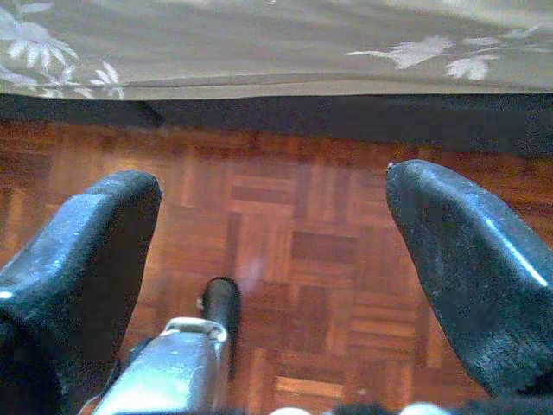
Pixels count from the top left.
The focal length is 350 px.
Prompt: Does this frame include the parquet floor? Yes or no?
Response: yes

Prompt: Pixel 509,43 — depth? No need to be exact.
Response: 344 millimeters

